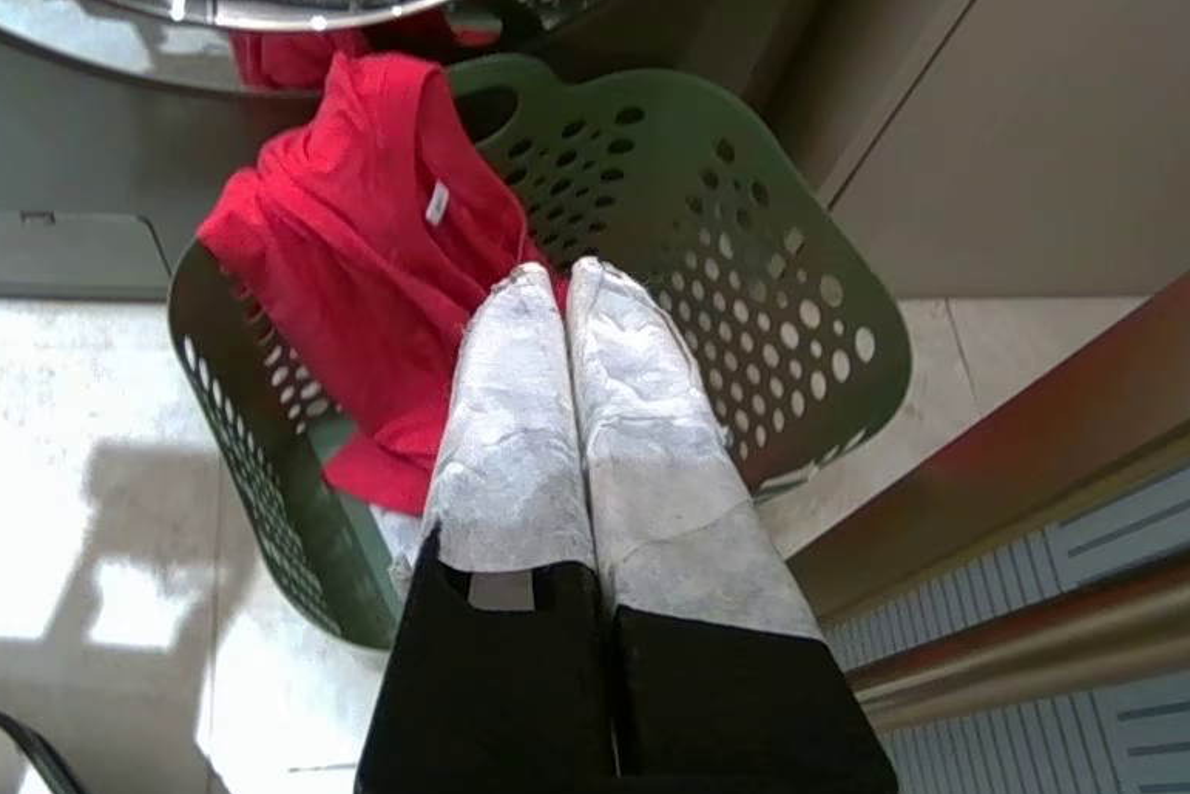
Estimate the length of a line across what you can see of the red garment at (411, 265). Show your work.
True size ≈ 17.7 cm
Opposite edges: (283, 334), (520, 207)
Apparent size = √((520 − 283)² + (334 − 207)²) = 269 px
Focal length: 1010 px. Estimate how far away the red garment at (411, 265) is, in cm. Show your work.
Distance = focal length × true size / apparent size = 1010 × 17.7 / 269 = 66.5 cm
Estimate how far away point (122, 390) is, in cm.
85.9
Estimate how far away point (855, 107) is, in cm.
70.7
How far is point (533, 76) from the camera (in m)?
0.60
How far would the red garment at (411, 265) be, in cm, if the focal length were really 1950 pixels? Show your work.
Distance = focal length × true size / apparent size = 1950 × 17.7 / 269 = 128.3 cm
